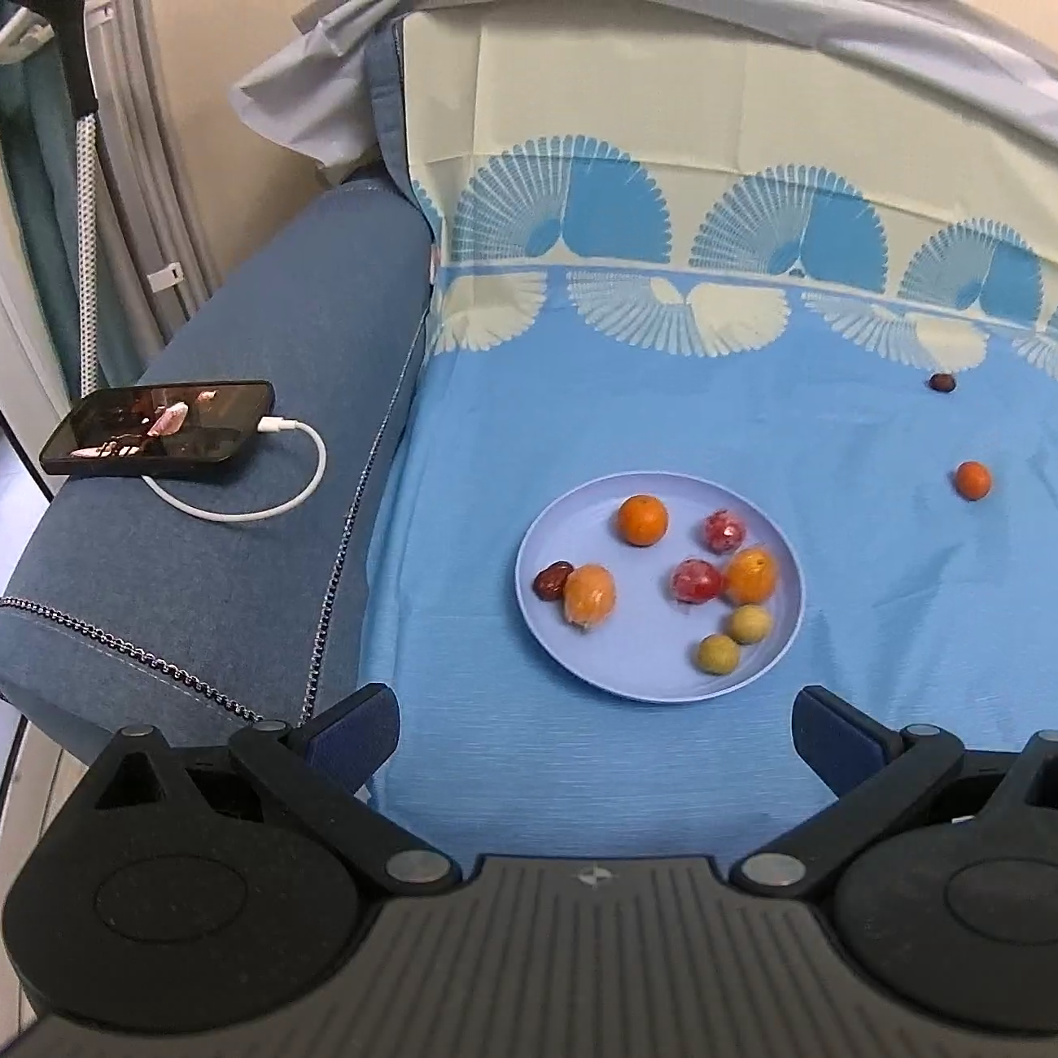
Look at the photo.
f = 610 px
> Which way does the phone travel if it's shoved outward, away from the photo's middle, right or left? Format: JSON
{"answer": "left"}
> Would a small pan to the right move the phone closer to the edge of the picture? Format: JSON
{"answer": "yes"}
